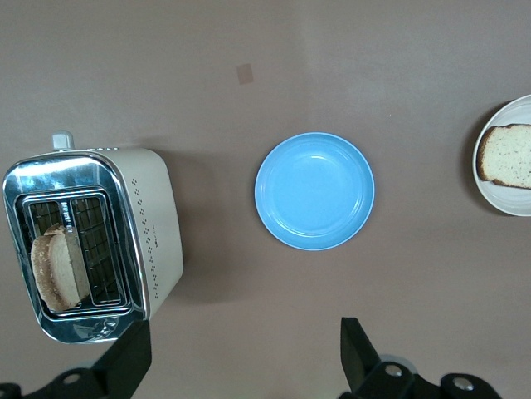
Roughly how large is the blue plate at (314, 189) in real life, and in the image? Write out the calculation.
Real span ≈ 19.8 cm
Edge pixels: (255, 191), (373, 191)
Apparent span = 373 - 255 = 118 px
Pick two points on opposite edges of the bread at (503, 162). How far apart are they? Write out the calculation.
Real span ≈ 9.6 cm
Edge pixels: (503, 126), (503, 185)
Apparent span = 185 - 126 = 59 px
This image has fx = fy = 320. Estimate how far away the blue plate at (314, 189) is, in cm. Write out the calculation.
Distance = focal length · real span / apparent span = 320 · 19.8 / 118 = 53.7 cm
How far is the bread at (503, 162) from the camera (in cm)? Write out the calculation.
Distance = focal length · real span / apparent span = 320 · 9.6 / 59 = 52.1 cm
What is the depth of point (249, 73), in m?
0.524
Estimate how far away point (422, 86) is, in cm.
52.2
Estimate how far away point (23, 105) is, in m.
0.542
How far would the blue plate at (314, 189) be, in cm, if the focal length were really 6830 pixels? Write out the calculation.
Distance = focal length · real span / apparent span = 6830 · 19.8 / 118 = 1146.1 cm
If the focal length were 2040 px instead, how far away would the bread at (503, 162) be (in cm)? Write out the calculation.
Distance = focal length · real span / apparent span = 2040 · 9.6 / 59 = 331.9 cm
